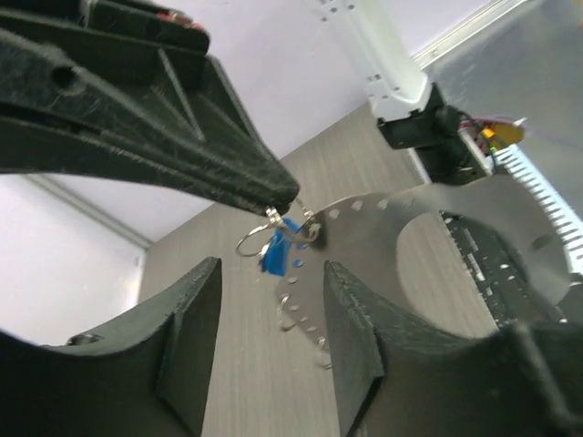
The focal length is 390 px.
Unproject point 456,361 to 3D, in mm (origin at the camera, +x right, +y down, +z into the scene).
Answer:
(19, 16, 45)

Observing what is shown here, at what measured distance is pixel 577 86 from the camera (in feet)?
1.767

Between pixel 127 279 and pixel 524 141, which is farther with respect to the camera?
pixel 127 279

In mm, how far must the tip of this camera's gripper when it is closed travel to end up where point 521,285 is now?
400

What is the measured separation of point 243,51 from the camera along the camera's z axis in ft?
2.456

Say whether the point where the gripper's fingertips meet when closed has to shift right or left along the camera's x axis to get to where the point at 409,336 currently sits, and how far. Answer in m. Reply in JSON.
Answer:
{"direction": "right", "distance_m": 0.031}

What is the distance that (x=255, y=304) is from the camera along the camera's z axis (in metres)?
0.685

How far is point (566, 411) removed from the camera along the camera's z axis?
0.104 ft

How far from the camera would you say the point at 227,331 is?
0.691 meters

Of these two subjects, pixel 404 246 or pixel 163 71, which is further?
pixel 404 246

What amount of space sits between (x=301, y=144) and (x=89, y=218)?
564 millimetres

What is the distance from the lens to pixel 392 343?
7.0 centimetres

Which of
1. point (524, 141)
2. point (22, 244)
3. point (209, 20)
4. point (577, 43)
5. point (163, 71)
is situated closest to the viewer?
point (163, 71)

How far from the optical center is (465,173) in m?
0.560

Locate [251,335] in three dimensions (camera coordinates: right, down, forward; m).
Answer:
(-0.066, 0.194, 0.650)

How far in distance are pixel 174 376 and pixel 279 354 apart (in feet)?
1.769

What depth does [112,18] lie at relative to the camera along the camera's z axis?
137 mm

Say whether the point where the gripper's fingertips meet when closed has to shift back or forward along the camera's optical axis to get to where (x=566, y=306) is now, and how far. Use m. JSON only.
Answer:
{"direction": "forward", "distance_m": 0.258}

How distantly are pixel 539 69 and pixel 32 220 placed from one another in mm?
999

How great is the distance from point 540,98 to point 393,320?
0.609 metres

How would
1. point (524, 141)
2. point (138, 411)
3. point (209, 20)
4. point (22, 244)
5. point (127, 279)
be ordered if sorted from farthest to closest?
point (127, 279), point (22, 244), point (209, 20), point (524, 141), point (138, 411)

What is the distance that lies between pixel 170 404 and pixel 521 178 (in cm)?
54.6

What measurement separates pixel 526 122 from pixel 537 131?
1.00 inches

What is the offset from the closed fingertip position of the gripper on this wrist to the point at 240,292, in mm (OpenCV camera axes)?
(-86, 119, 577)

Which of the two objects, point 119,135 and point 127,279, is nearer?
point 119,135

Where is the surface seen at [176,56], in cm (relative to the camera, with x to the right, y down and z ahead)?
(-4.6, -6.4, 15.5)

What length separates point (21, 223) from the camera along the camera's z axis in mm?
819
